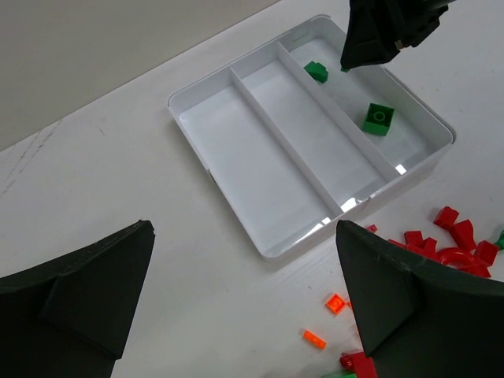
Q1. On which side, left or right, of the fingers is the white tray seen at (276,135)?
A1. right

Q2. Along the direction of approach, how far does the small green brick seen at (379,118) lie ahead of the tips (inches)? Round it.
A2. around 10 in

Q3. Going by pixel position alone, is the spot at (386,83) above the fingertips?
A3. yes

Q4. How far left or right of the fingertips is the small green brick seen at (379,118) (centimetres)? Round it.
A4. 17 cm to the right

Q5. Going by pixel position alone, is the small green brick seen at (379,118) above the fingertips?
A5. yes

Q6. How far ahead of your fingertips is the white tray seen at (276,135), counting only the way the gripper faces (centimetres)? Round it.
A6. around 24 cm

